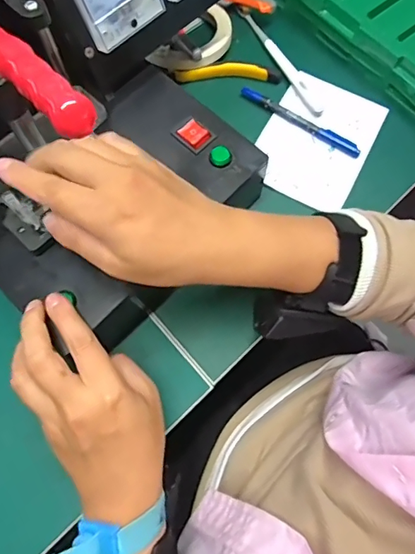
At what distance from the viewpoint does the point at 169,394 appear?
37.5cm

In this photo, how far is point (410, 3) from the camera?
1.624ft

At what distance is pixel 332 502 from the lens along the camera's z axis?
285 mm

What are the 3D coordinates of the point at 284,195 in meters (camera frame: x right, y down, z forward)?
(0.074, -0.079, 0.422)

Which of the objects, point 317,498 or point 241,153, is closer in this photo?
point 317,498

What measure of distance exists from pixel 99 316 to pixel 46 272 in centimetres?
5.0

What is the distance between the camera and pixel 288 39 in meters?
0.508

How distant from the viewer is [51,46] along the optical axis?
0.260 metres

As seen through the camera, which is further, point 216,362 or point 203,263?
point 216,362

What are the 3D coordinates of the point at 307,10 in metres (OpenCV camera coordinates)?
(0.112, -0.301, 0.467)

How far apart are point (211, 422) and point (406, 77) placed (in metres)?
0.405

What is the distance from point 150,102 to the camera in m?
0.366

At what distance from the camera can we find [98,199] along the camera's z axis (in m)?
0.240

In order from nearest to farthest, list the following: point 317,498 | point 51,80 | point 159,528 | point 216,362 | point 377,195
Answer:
point 51,80 < point 317,498 < point 159,528 < point 216,362 < point 377,195

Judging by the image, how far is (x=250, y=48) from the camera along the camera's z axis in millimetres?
477

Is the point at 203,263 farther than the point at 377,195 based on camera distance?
No

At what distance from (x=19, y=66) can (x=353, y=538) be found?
28.8cm

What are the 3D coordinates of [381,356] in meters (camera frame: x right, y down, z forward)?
(0.165, 0.073, 0.429)

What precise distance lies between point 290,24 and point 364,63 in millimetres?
108

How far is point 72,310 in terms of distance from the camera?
0.308 meters

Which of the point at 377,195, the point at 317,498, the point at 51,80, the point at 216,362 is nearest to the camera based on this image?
the point at 51,80

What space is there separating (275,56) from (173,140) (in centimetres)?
19.9

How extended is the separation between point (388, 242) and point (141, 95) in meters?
0.234
